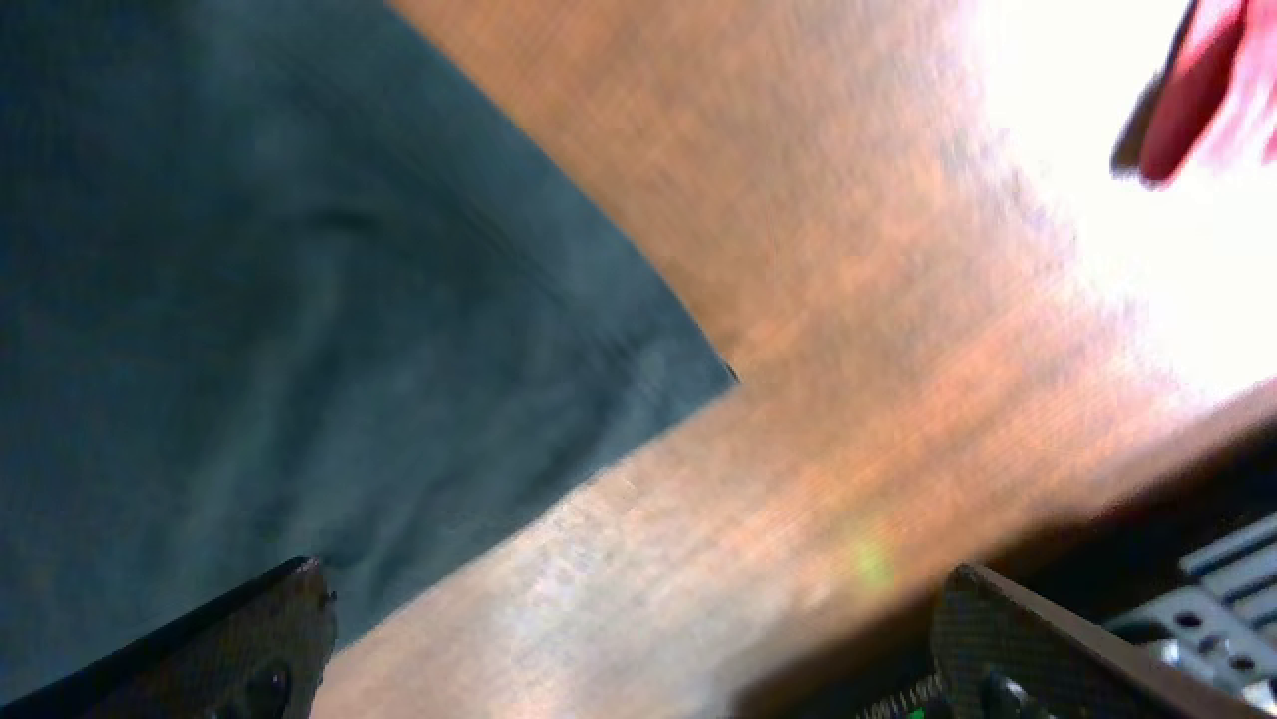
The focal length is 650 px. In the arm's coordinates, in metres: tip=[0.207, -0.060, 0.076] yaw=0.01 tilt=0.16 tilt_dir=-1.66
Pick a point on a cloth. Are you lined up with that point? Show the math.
Cloth: pixel (348, 338)
Going straight down, the gripper lands at: (640, 303)
Error right in the image: about -0.080 m
Error up in the image: about -0.011 m
Image right, in the arm's axes = (cos(yaw), sin(yaw)) = (cos(0.01), sin(0.01)) = (1.000, 0.010)
Image up, in the arm's axes = (-sin(yaw), cos(yaw)) = (-0.010, 1.000)
Move = error right * image right + error up * image up = -0.080 * (1.000, 0.010) + (-0.011) * (-0.010, 1.000) = (-0.080, -0.012) m
Target = tip + move = (0.207, -0.060) + (-0.080, -0.012) = (0.127, -0.072) m
Length of the move = sqrt((-0.080)^2 + (-0.012)^2) = 0.081 m
Lined up (within 0.02 m)? 0.081 >= 0.02, so no
